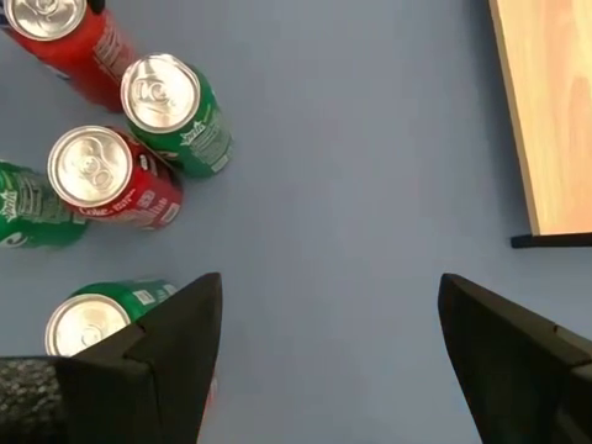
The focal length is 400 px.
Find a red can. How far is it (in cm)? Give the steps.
Position in the image: (111, 178)
Endpoints: (107, 220), (124, 134)
Apparent span = sqrt((124 - 107)**2 + (220 - 134)**2) = 88 px
True span ~ 5.8 cm
Depth = focal length * true span / apparent span = 400 * 5.8 / 88 = 26.4 cm
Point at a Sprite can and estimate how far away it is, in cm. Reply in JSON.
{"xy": [105, 306], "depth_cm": 24.9}
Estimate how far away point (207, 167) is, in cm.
34.6
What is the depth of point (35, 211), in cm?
28.7
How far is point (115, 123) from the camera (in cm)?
38.1
